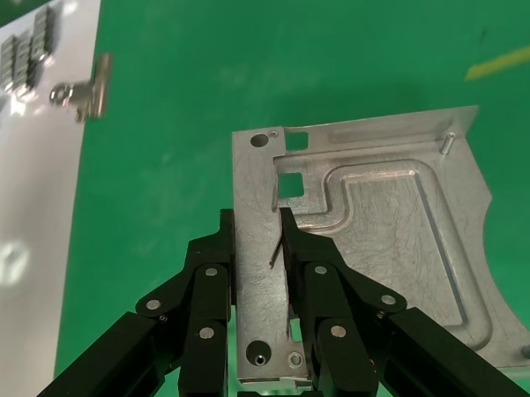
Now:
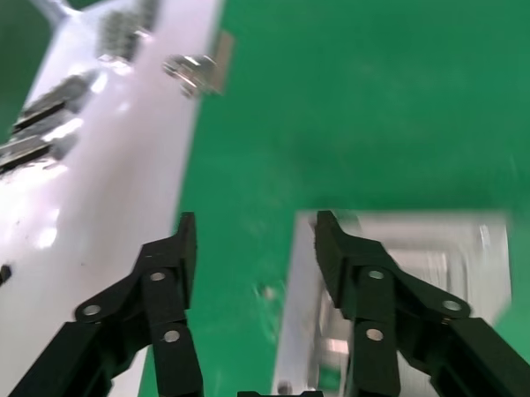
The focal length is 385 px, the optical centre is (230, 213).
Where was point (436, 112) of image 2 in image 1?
[331, 113]
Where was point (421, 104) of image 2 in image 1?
[318, 106]
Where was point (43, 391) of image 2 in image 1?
on the gripper
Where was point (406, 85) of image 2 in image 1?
[304, 88]
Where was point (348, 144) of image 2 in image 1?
hidden
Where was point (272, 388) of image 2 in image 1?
out of view
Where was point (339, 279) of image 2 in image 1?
on the gripper
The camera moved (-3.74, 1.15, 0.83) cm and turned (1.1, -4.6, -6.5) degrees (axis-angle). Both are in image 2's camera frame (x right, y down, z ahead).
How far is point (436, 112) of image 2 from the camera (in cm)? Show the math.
Match in image 1: (331, 113)
Lens distortion: small
Without the rotation = (331, 113) rotated by (-1.1, 4.6, 6.5) degrees = (375, 132)
Shift in x = 375 - 436 = -61 px
Pixels from centre = 375 - 230 = 145 px
Depth = (focal length × move right - pixels from centre × move ahead) / shift = (385 × (-3.74) - 145 × 0.83) / (-61) = (-1439.9 - 120.35) / (-61) = -1560.25 / (-61) = 25.6 cm
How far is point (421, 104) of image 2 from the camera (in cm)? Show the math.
Match in image 1: (318, 106)
Lens distortion: small
Without the rotation = (318, 106) rotated by (-1.1, 4.6, 6.5) degrees = (362, 124)
Shift in x = 362 - 421 = -59 px
Pixels from centre = 362 - 230 = 132 px
Depth = (focal length × move right - pixels from centre × move ahead) / shift = (385 × (-3.74) - 132 × 0.83) / (-59) = (-1439.9 - 109.56) / (-59) = -1549.46 / (-59) = 26.3 cm
